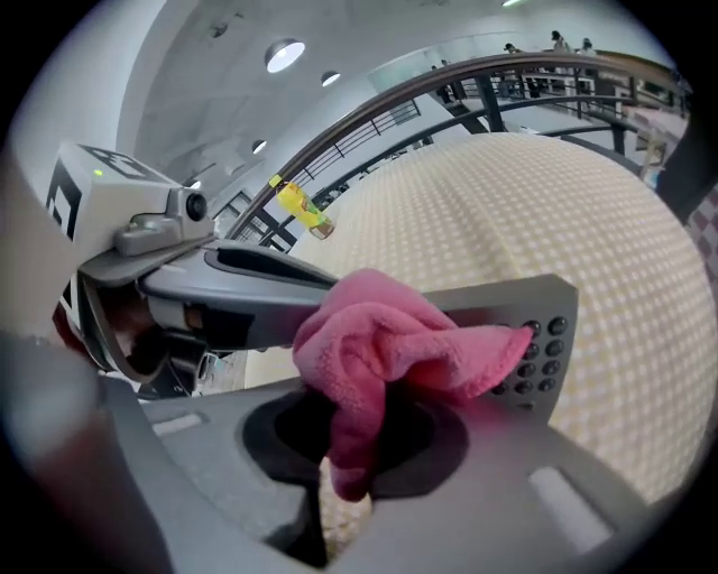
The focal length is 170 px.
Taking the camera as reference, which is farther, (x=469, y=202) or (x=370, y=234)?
(x=370, y=234)

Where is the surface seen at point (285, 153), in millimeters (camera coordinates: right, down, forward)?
(-2799, -5032, 5088)

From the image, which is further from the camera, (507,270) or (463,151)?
(463,151)

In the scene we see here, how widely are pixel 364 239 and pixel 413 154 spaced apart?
44.8 centimetres

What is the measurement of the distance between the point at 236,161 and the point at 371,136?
4.624 metres

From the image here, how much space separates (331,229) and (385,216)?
0.624 feet

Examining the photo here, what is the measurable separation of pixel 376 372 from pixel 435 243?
0.269 meters

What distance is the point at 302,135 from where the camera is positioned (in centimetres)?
466.6

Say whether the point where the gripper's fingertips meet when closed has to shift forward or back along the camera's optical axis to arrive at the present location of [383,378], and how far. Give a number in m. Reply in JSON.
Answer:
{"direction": "back", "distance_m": 0.034}

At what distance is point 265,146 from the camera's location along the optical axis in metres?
4.534

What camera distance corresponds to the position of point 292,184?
0.405 meters

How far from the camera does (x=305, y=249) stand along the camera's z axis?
1.878ft

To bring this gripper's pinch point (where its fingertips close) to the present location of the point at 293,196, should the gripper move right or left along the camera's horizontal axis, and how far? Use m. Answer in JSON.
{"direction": "left", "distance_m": 0.174}

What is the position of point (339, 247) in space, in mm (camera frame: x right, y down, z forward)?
(-56, -107, 450)

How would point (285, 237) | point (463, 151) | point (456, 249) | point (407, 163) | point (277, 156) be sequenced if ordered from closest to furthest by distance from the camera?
point (456, 249)
point (463, 151)
point (407, 163)
point (285, 237)
point (277, 156)

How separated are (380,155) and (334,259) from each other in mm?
704

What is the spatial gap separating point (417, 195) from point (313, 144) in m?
0.675

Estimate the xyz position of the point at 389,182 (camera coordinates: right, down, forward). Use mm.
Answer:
(98, -344, 501)

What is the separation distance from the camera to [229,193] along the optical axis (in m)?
4.507

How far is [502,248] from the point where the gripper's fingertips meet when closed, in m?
0.253

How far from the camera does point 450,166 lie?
1.195 feet

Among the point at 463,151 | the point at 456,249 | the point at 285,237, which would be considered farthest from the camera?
the point at 285,237

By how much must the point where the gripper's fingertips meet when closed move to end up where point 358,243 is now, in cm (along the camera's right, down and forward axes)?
(0.3, -15.9, 30.4)

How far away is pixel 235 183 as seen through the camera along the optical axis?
4.560 m

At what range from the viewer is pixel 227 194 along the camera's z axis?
14.532 feet

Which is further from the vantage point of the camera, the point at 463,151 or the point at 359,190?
the point at 359,190

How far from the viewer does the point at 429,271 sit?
10.26 inches
